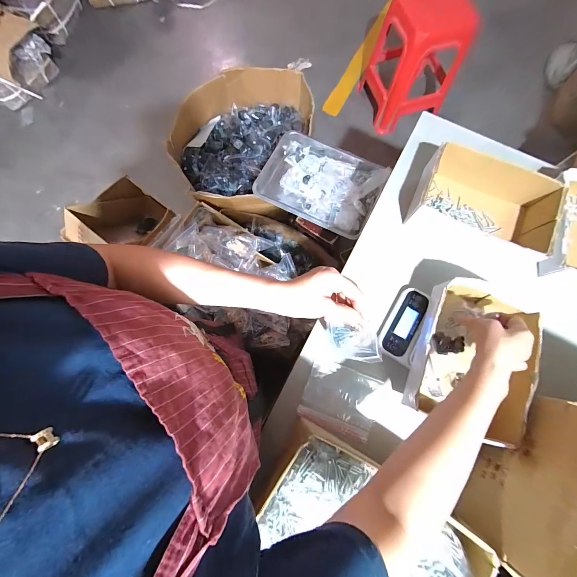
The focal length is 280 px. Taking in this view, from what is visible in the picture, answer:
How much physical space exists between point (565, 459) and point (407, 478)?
266 millimetres

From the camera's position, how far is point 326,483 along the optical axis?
1.331 ft

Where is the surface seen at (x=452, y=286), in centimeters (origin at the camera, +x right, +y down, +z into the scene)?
(30.5, -0.4, 50.8)

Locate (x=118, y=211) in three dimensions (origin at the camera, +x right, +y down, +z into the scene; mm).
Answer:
(-646, -297, 1070)

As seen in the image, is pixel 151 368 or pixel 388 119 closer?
pixel 151 368

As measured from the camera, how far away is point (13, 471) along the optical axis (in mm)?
135

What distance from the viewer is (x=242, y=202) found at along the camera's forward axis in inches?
39.93

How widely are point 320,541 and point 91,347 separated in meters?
0.248

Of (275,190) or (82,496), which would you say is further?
(275,190)

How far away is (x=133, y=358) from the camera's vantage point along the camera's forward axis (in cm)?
21.9

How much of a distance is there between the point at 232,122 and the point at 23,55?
1.340 meters

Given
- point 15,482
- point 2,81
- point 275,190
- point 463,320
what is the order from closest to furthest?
1. point 15,482
2. point 463,320
3. point 275,190
4. point 2,81

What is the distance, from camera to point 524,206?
614 millimetres

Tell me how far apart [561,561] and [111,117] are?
2.608 metres

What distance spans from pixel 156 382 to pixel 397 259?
532mm

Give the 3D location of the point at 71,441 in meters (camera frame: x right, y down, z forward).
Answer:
(-0.123, 0.087, 0.163)

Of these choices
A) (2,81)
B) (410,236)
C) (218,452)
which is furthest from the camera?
(2,81)

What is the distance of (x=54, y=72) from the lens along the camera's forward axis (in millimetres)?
1680

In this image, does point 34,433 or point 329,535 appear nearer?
point 34,433

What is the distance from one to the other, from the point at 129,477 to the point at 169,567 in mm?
52

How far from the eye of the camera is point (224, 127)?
1226 millimetres

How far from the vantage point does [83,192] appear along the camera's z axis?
1.643 meters

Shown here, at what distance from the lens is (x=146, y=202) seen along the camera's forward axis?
1.104m
